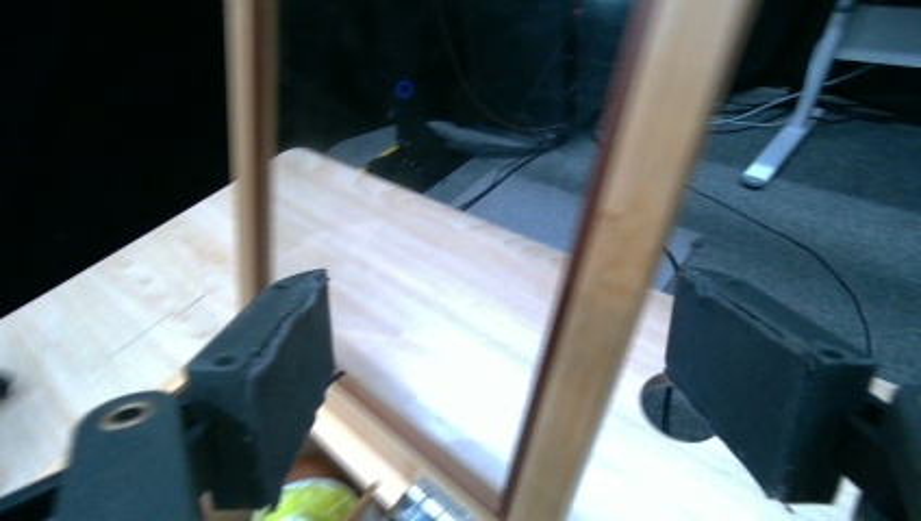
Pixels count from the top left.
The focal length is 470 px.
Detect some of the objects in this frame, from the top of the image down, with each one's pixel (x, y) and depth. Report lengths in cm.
wooden frame: [676, 59], 11.4 cm
white metal desk leg: [770, 161], 143.5 cm

